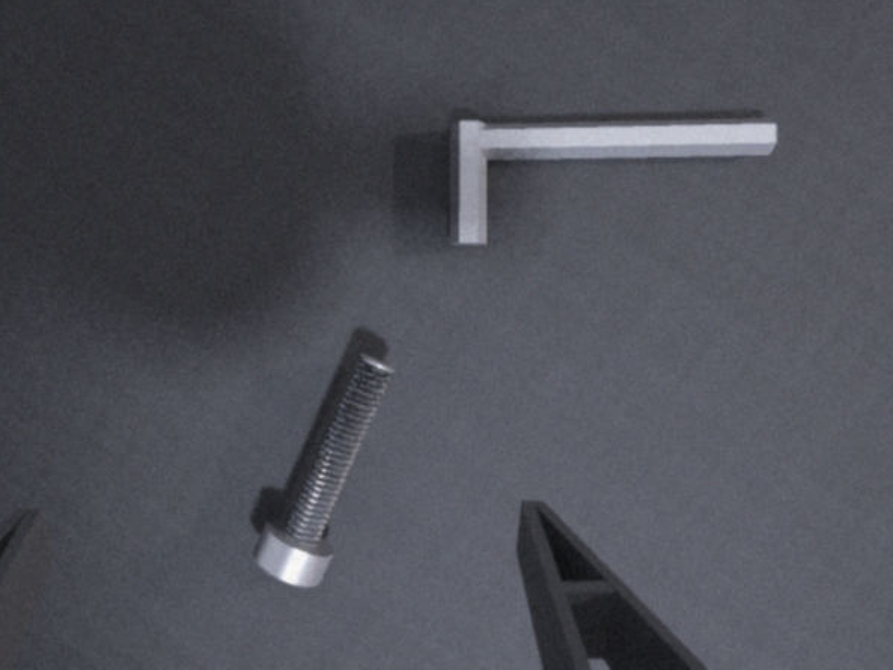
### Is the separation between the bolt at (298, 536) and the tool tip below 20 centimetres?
Yes.

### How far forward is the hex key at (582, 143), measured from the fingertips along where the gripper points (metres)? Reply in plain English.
Along the tool axis, the hex key at (582, 143) sits beyond the tool tip by 0.109 metres.

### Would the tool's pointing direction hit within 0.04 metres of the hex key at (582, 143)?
No.

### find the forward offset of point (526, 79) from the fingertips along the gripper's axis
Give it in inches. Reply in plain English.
Point (526, 79) lies ahead of the gripper tips, along the gripper axis, by 5.0 inches.

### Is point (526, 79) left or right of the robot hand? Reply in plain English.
To bring the tool in line with point (526, 79), nudge it right.

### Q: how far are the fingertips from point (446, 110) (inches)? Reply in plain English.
The straight-line distance between the gripper tips and point (446, 110) is 5.2 inches.

